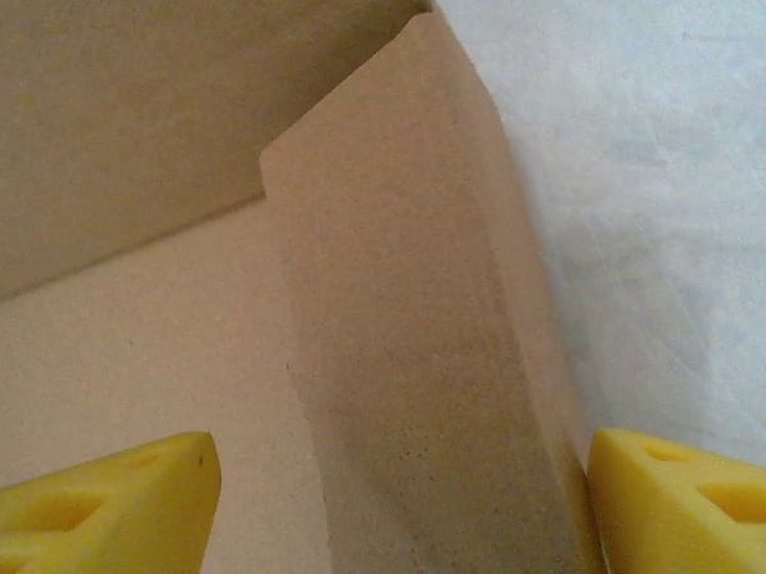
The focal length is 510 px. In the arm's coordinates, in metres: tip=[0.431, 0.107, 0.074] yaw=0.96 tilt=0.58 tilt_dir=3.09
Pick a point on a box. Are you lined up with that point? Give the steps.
Box: pixel (134, 348)
Spot straight below the gripper: (400, 457)
Gap right in the picture ≈ -0.132 m
Gap up in the picture ≈ 0.008 m
Picture right, in the arm's axes = (cos(yaw), sin(yaw)) = (cos(0.96), sin(0.96)) = (0.574, 0.819)
Picture up, in the arm's axes = (-sin(yaw), cos(yaw)) = (-0.819, 0.574)
Move = gap right × picture right + gap up × picture up = -0.132 × (0.574, 0.819) + 0.008 × (-0.819, 0.574) = (-0.082, -0.104) m
Goal = tip + move = (0.431, 0.107) + (-0.082, -0.104) = (0.349, 0.003) m
Distance to move = √((-0.082)² + (-0.104)²) = 0.132 m
Lined up (within 0.02 m)? 0.132 ≥ 0.02, so no
